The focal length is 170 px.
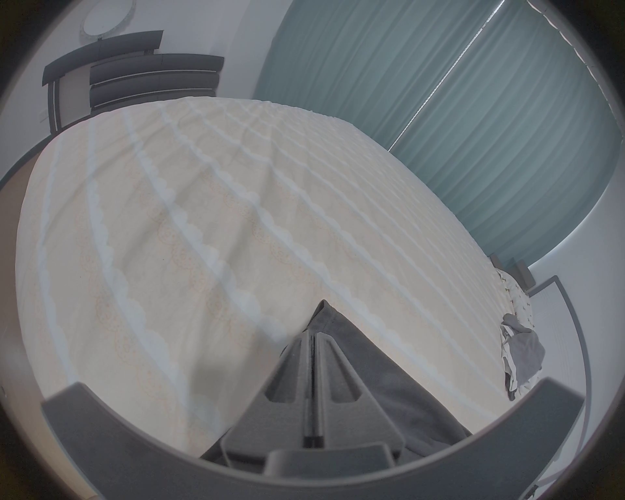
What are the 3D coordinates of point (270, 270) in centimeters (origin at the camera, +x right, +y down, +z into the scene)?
(-3.8, 1.9, 15.3)

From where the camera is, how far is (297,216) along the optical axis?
207 mm

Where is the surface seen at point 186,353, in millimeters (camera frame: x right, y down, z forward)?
(-82, 67, 84)

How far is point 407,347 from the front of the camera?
16.8 centimetres

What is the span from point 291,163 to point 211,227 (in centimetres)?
19.1

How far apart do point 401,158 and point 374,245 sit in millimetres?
1357

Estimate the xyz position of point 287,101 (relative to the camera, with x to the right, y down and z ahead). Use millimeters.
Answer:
(-245, -1517, 1360)

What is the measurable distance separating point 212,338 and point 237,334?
0.018m

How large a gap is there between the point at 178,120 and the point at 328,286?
38.3 cm

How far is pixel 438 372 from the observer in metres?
0.164

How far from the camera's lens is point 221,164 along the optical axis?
0.198 meters

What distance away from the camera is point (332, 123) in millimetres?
695

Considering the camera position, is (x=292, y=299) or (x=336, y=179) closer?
(x=292, y=299)

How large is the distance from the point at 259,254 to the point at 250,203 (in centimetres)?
6.4

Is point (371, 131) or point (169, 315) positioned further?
point (371, 131)

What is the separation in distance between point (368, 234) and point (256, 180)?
0.181 meters

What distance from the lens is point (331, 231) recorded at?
0.724 ft

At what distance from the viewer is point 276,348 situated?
117 millimetres

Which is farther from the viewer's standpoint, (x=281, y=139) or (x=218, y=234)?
(x=281, y=139)

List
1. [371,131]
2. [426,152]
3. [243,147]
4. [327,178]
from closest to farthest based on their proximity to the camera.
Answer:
[243,147] < [327,178] < [426,152] < [371,131]

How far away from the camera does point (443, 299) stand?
0.259 m

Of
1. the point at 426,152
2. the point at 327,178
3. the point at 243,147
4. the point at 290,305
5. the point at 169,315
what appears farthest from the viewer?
the point at 426,152

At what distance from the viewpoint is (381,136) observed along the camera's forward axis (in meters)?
1.168
